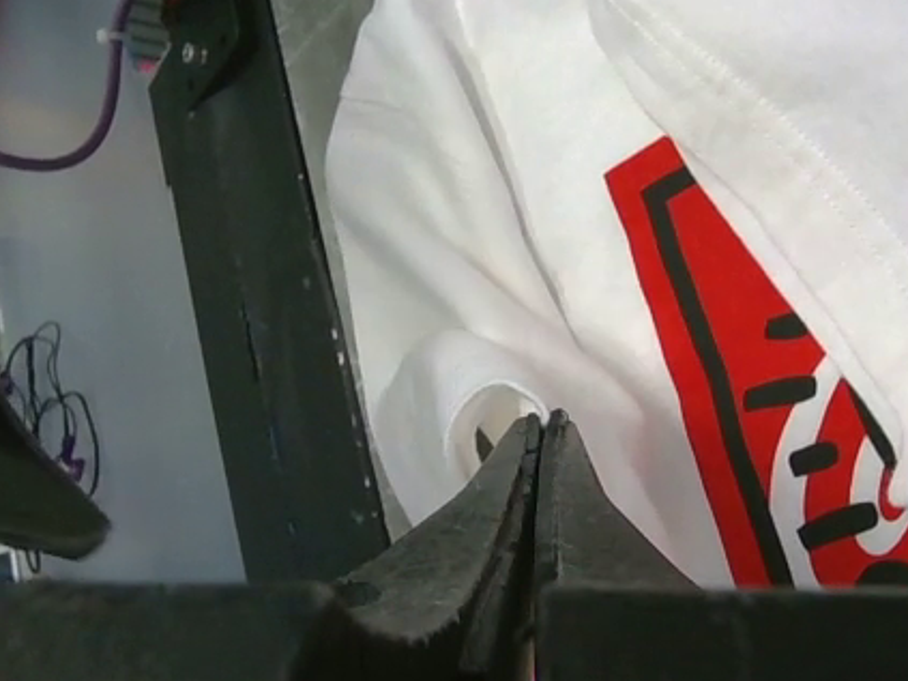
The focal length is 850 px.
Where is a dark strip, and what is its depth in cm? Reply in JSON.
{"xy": [842, 523], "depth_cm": 20.0}
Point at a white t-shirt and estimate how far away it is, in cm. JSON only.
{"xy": [550, 254], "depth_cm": 26.3}
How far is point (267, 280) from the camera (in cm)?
38.8
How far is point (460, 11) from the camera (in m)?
0.29
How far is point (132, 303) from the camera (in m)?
0.51
